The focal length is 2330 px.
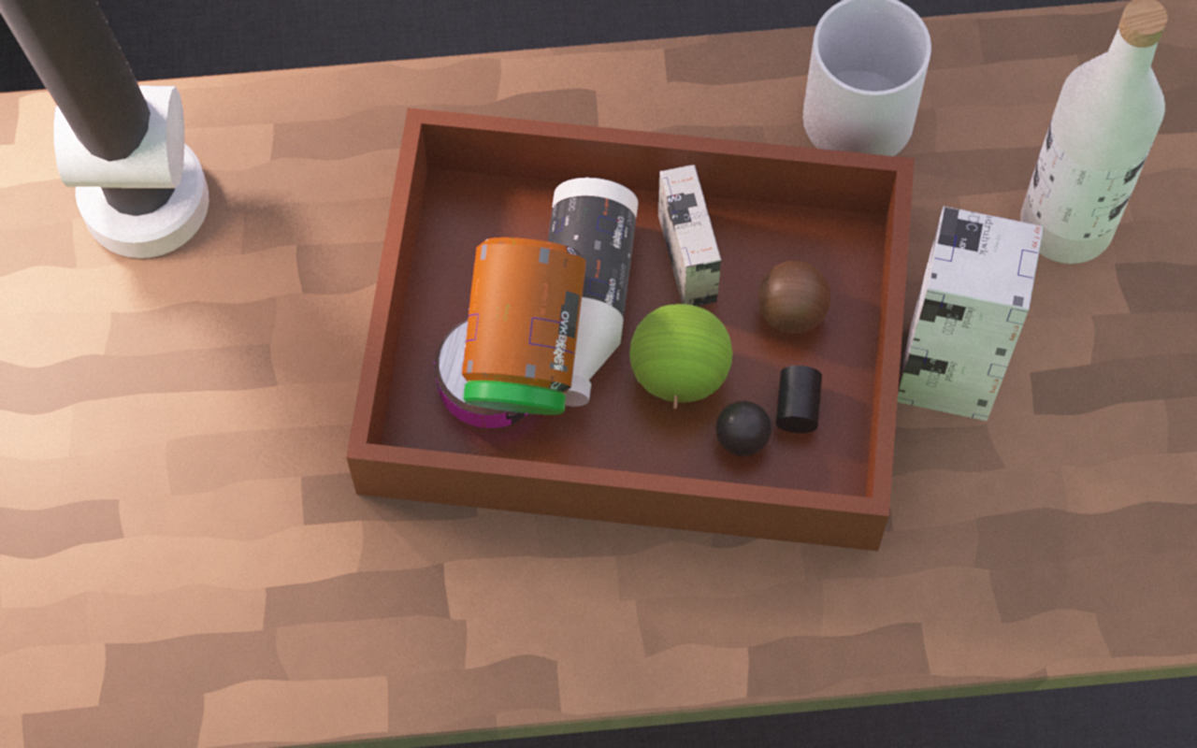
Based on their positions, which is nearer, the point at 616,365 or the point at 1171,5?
the point at 616,365

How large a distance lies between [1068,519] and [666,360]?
13.02 inches

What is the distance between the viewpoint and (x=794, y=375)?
1.788 m

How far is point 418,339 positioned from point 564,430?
0.456 ft

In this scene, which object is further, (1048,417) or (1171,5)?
(1171,5)

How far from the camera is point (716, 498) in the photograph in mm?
1706

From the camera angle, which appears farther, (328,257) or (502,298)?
(328,257)

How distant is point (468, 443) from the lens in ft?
5.906

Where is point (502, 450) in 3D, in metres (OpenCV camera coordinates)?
(-0.074, 0.059, 1.798)

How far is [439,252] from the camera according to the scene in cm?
186.8

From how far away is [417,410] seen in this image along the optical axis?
1812 mm

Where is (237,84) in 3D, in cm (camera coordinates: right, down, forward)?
(-29.9, -24.0, 193.7)

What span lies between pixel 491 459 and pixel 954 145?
48.7 centimetres

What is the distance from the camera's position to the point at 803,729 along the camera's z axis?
256.6cm

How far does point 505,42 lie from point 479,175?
3.499 ft

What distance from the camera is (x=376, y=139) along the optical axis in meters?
1.915

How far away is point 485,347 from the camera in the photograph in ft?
5.585
